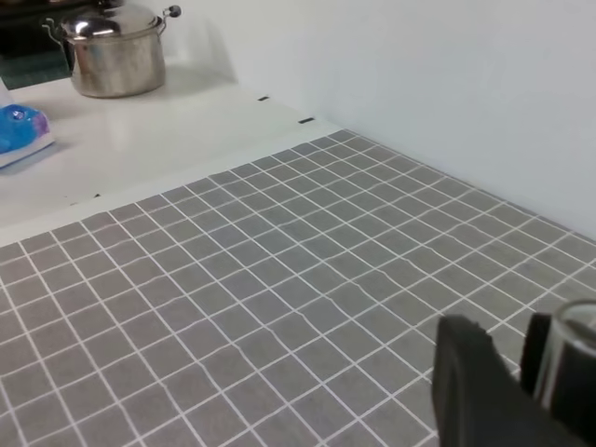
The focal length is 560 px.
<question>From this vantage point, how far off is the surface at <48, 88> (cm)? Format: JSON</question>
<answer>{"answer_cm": 124.6}</answer>
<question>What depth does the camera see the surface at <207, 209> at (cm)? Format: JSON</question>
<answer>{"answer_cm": 77.9}</answer>
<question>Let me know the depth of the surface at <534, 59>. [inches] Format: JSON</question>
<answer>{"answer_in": 26.6}</answer>
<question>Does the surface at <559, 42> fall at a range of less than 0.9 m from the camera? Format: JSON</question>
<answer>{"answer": true}</answer>
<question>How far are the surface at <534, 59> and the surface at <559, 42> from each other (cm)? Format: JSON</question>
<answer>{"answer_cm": 3.6}</answer>
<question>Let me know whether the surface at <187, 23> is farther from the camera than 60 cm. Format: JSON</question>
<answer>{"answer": true}</answer>
